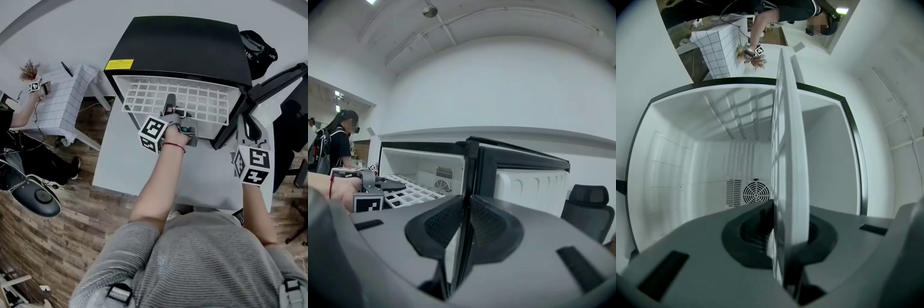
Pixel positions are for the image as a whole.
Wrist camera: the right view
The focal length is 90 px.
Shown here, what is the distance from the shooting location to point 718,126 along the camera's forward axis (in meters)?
0.23

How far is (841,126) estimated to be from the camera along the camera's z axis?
0.14 meters

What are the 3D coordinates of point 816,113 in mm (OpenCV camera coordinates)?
(94, -85, 168)

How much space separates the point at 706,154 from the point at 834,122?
1.270ft

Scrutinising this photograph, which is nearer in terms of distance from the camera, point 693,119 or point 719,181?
point 693,119

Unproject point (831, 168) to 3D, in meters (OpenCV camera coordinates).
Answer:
(0.120, 0.028, 0.156)

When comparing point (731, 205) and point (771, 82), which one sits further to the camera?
point (731, 205)

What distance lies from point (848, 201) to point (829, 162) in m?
0.08

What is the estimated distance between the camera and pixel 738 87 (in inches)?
4.91

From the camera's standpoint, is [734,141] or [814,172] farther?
[734,141]

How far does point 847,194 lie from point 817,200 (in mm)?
82

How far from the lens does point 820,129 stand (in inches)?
7.36

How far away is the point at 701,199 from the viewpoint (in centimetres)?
26.3

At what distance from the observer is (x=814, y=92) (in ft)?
0.44

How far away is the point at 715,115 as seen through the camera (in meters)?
0.18

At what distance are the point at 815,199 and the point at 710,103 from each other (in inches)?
11.98

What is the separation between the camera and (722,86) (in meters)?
0.12
